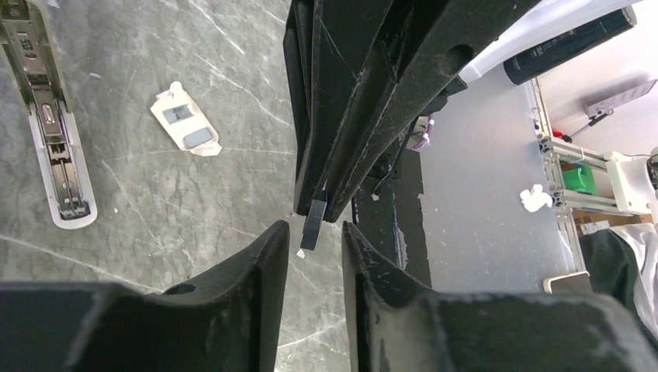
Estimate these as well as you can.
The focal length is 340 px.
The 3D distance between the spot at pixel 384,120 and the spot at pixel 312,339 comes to 12.1 inches.
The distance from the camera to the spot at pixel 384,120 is 4.2 inches.
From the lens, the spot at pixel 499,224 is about 22.4 inches away.
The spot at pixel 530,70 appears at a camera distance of 27.4 inches.
